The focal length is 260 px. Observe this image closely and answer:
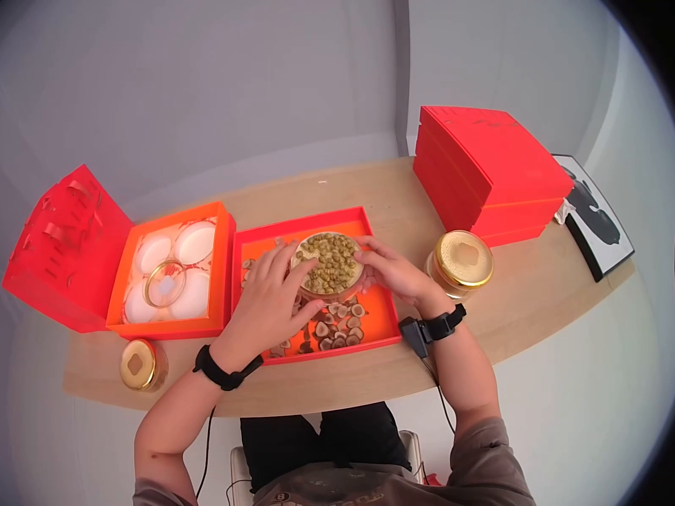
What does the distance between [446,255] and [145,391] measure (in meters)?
0.65

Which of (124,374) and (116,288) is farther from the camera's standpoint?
(116,288)

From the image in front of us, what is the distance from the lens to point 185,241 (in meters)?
0.54

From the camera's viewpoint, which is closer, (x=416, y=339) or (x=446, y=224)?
(x=416, y=339)

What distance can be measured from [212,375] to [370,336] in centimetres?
27.4

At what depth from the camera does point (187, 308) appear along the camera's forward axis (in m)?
0.45

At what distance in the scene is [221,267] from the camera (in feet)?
1.54

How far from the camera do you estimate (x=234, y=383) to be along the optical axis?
0.30 m

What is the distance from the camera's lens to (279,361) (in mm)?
402

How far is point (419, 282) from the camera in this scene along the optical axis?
36.9 centimetres

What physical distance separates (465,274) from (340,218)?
29.0 cm

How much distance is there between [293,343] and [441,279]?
28.6 cm

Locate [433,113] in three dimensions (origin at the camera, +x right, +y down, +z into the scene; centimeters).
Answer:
(22.4, -30.9, 49.1)

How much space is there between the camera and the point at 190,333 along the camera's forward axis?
0.39 metres

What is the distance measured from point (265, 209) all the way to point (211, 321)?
0.34 metres

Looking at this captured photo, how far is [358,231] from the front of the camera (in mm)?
588

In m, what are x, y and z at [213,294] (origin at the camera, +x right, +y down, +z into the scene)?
(-0.220, 0.074, 0.422)

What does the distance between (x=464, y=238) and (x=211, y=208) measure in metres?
0.54

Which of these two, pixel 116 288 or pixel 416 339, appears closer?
pixel 416 339

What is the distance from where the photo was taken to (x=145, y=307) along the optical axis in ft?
1.46

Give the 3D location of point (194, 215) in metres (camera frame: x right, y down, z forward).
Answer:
(-0.337, -0.094, 0.547)
